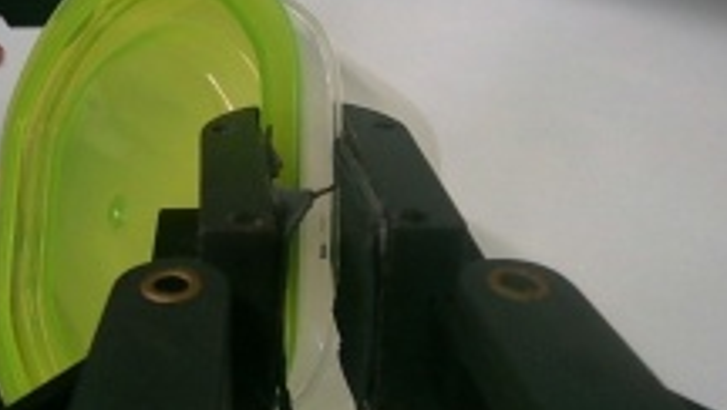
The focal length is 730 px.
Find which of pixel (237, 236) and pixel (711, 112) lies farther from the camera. Pixel (711, 112)
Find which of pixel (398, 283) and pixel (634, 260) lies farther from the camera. Pixel (634, 260)
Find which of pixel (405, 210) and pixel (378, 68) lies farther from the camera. Pixel (378, 68)
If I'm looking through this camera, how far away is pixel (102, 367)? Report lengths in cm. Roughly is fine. Around 6 centimeters
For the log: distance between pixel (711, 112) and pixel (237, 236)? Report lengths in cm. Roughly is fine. Around 14 centimeters
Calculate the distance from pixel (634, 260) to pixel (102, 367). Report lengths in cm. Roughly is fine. Around 14 centimeters
